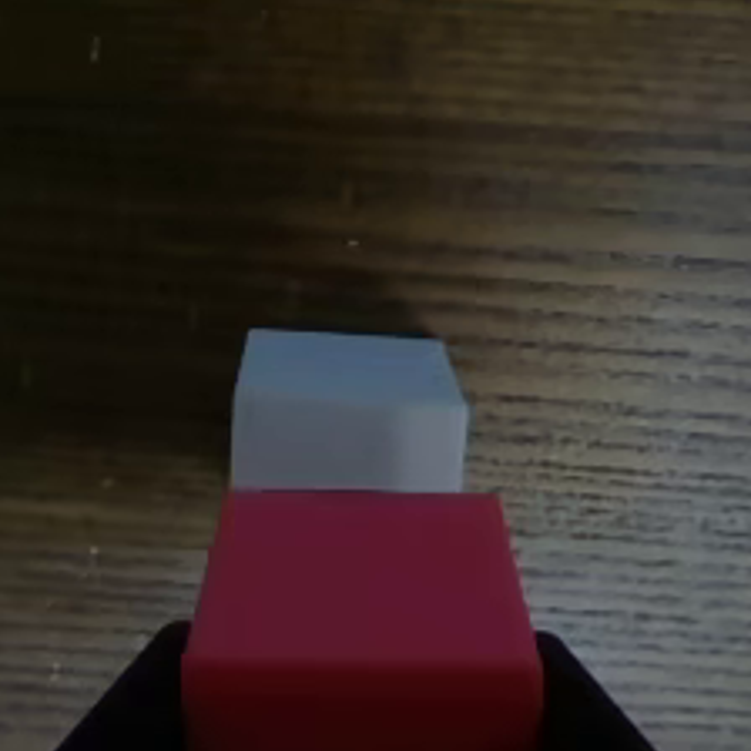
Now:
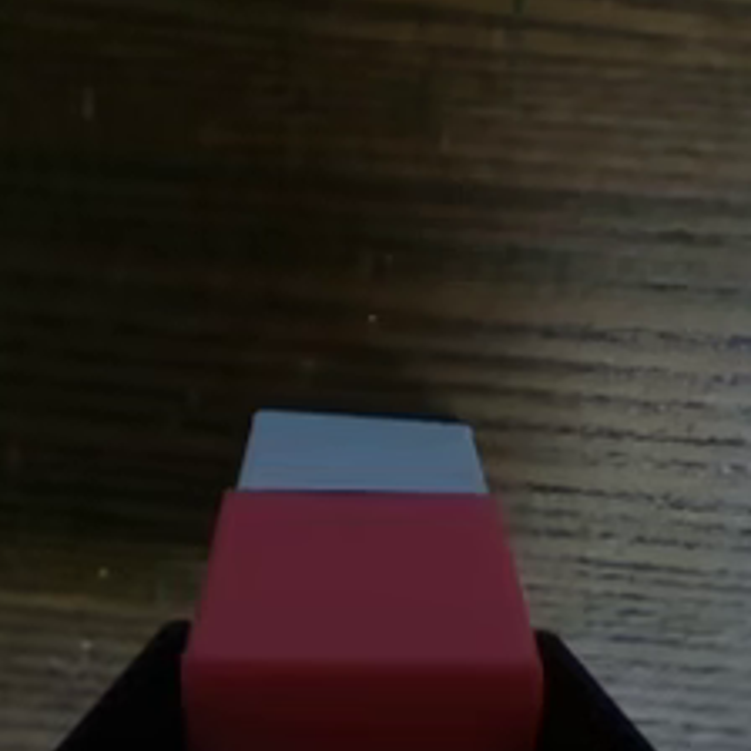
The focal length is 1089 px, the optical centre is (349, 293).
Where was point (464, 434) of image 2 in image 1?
[440, 352]
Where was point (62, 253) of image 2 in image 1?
[71, 186]
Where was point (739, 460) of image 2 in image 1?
[684, 370]
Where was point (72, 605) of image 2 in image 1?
[81, 512]
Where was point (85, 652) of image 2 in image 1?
[92, 556]
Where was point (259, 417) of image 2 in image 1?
[252, 336]
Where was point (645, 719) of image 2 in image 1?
[604, 609]
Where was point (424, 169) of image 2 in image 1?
[398, 107]
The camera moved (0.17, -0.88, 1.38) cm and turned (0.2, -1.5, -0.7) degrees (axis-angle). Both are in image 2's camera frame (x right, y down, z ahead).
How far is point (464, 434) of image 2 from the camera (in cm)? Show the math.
In image 1: (440, 352)
Lens distortion: small
With the camera's turn undone = (440, 352) rotated by (-0.2, 1.5, 0.7) degrees = (468, 357)
Shift in y = 357 - 434 = -77 px
Pixels from centre = 357 - 293 = 64 px
Depth = (focal length · move down - pixels from centre · move ahead) / shift = (1089 · (-0.88) - 64 · 1.38) / (-77) = (-958.32 - 88.32) / (-77) = -1046.64 / (-77) = 13.6 cm
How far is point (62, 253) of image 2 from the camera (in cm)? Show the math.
In image 1: (71, 186)
Lens distortion: small
With the camera's turn undone = (71, 186) rotated by (-0.2, 1.5, 0.7) degrees = (103, 187)
Shift in y = 187 - 253 = -66 px
Pixels from centre = 187 - 293 = -106 px
Depth = (focal length · move down - pixels from centre · move ahead) / shift = (1089 · (-0.88) - (-106) · 1.38) / (-66) = (-958.32 - (-146.28)) / (-66) = -812.04 / (-66) = 12.3 cm
